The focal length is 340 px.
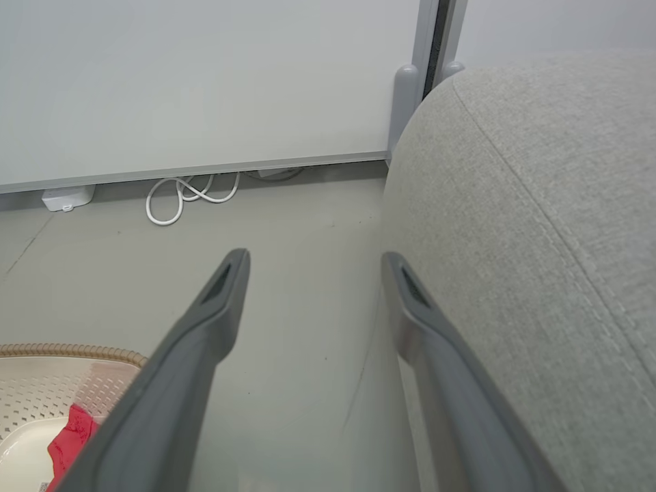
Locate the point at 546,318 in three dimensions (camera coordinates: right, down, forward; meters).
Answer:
(0.093, 0.031, 0.143)

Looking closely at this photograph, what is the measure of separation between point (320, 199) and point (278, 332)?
12.19 inches

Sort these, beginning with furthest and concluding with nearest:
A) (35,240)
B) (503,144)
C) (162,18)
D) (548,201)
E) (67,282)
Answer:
(35,240) → (67,282) → (162,18) → (503,144) → (548,201)

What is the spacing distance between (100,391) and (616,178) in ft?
1.528

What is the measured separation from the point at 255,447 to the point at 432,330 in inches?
15.96

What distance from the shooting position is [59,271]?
581 mm

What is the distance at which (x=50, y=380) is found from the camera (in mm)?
339

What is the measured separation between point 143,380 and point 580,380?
0.478 feet

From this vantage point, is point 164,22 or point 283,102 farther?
point 283,102

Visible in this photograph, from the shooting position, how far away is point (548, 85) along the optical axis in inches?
9.00

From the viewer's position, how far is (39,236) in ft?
2.107

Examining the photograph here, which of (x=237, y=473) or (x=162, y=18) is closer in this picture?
(x=237, y=473)

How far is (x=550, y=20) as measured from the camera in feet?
1.714

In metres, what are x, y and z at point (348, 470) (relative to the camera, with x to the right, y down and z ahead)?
(0.022, 0.254, 0.375)

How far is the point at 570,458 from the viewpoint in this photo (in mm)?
119

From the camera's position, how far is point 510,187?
0.186 meters

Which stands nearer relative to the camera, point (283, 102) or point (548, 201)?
point (548, 201)

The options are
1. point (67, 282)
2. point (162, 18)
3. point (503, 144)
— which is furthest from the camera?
point (67, 282)

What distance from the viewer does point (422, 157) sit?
10.74 inches

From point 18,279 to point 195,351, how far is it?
729 millimetres

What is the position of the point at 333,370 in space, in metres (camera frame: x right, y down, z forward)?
(0.006, 0.169, 0.454)

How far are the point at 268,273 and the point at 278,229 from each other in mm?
108

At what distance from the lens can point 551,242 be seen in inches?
6.10
